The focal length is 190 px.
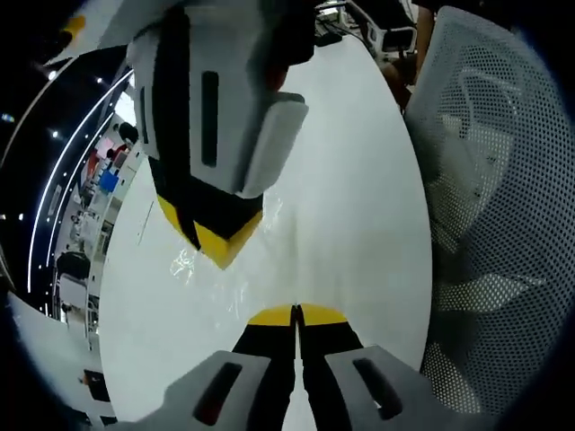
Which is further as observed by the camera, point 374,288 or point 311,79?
point 311,79

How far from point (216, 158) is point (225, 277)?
19.1 cm

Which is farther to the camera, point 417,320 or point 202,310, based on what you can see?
point 202,310

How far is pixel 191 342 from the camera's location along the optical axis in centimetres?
19.0

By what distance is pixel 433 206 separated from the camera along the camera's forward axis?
0.146 metres

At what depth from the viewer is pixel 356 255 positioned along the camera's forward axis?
159 millimetres

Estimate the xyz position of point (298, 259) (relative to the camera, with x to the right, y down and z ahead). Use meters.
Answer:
(0.005, 0.040, 0.181)

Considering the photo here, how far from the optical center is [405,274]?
0.133 m

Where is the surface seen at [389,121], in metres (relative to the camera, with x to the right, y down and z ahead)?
(0.124, -0.123, 0.200)

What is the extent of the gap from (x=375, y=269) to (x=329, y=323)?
8.5 cm

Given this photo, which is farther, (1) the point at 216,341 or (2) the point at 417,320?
(1) the point at 216,341

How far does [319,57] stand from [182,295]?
607mm

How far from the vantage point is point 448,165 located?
126mm

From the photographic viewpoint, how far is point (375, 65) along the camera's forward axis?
10.48 inches

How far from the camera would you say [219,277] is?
8.41 inches

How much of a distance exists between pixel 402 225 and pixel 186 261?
288 mm

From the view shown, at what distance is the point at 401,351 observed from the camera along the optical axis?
0.346ft
